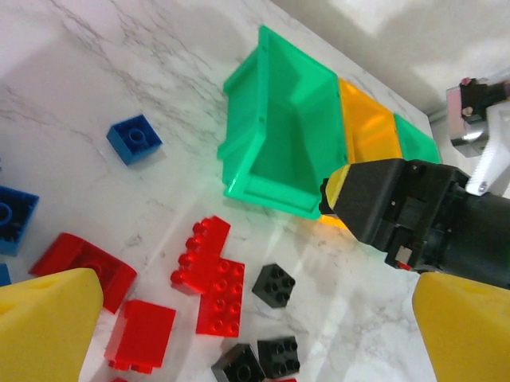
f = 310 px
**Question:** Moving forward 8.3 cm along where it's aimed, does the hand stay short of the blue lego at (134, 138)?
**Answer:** yes

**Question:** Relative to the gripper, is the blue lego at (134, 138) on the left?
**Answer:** yes

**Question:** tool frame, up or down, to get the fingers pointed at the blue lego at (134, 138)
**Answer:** down

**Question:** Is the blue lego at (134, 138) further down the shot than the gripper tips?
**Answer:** no

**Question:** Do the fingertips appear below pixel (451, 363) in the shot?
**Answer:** no

